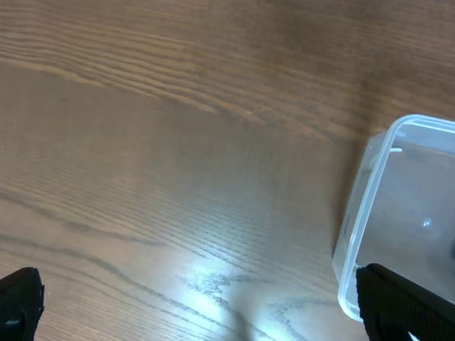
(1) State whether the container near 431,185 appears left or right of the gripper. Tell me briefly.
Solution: I'm going with right.
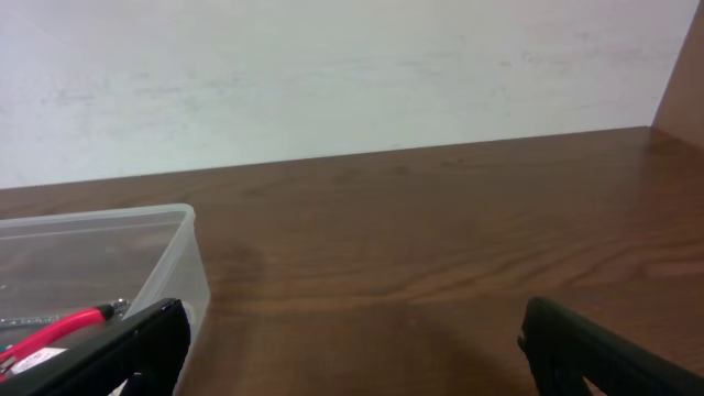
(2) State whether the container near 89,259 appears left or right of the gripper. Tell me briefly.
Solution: I'm going with left.
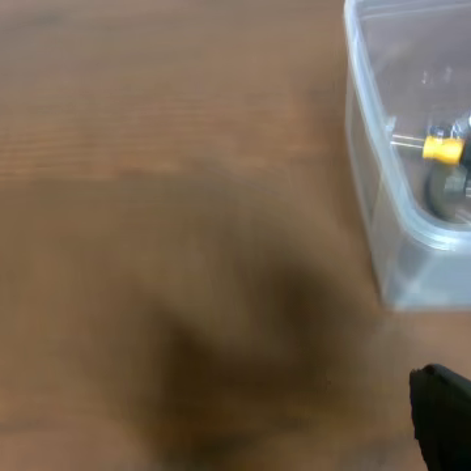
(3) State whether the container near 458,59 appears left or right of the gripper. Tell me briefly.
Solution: I'm going with right.
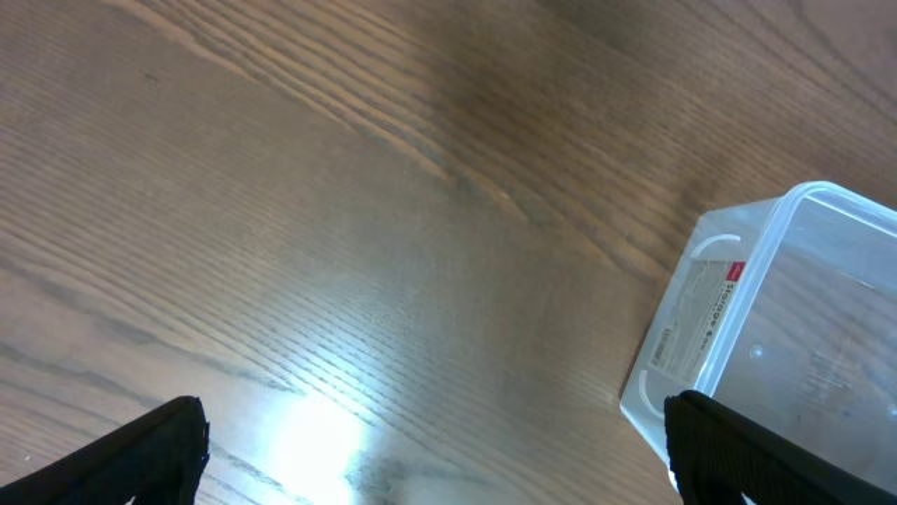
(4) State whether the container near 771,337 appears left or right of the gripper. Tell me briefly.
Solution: I'm going with right.
